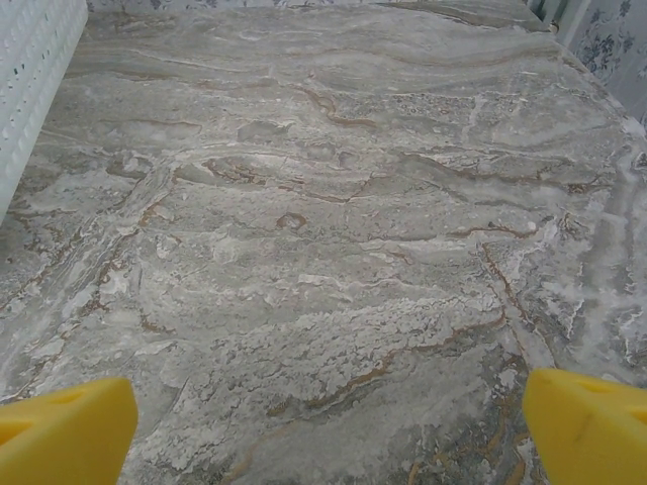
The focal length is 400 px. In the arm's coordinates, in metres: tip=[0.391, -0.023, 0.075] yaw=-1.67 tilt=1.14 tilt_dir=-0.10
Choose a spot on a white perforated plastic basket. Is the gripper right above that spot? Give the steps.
White perforated plastic basket: at (41, 30)
Where the gripper would land: (327, 451)
Error right in the picture ~ -0.164 m
Error up in the picture ~ 0.210 m
Picture right, in the arm's axes = (cos(yaw), sin(yaw)) = (cos(-1.67), sin(-1.67)) = (-0.099, -0.995)
Picture up, in the arm's axes = (-sin(yaw), cos(yaw)) = (0.995, -0.099)
Move = error right * picture right + error up * picture up = -0.164 * (-0.099, -0.995) + 0.210 * (0.995, -0.099) = (0.225, 0.142) m
Target = tip + move = (0.391, -0.023) + (0.225, 0.142) = (0.616, 0.119) m
Length of the move = sqrt(0.225**2 + 0.142**2) = 0.266 m
Lined up (within 0.02 m)? 0.266 >= 0.02, so no
